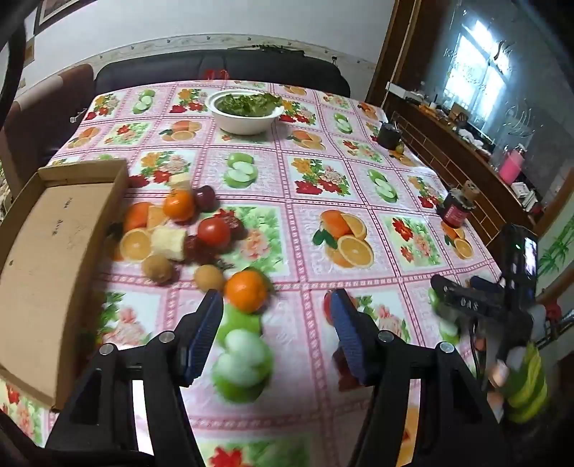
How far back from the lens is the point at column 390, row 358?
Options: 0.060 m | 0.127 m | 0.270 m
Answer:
0.060 m
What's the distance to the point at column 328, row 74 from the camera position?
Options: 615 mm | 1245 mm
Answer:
1245 mm
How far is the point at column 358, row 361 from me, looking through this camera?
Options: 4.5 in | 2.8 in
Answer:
2.8 in
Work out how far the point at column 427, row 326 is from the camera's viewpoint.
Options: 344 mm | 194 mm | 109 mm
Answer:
194 mm
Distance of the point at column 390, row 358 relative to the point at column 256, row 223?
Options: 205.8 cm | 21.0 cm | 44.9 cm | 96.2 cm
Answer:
21.0 cm
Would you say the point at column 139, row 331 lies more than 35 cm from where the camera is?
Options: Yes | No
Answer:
No
